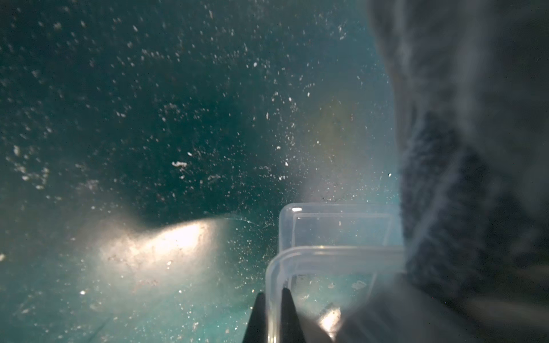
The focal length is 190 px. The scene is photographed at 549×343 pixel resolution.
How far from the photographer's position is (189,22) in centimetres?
8.6

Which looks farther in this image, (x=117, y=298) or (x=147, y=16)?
(x=117, y=298)

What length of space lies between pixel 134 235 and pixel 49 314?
2.09 inches

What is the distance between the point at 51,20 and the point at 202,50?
0.168ft

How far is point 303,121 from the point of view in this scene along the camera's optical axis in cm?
12.9

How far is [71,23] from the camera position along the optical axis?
0.232 ft

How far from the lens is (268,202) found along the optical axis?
0.447 feet

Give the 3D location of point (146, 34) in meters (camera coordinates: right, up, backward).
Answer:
(-0.053, 0.059, -0.081)

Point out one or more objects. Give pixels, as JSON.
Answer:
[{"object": "small clear lunch box", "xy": [335, 255]}]

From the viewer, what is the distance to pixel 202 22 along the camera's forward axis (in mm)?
88

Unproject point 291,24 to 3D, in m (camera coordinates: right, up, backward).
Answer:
(0.011, 0.082, -0.106)

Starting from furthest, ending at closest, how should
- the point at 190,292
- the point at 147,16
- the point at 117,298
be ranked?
1. the point at 190,292
2. the point at 117,298
3. the point at 147,16

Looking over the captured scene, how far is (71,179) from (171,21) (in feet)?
0.256

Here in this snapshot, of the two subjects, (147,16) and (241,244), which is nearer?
(147,16)

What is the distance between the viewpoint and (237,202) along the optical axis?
0.411 feet

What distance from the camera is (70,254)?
93 millimetres

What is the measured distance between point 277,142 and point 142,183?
0.079 m

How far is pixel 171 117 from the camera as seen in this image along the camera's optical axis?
0.094 meters
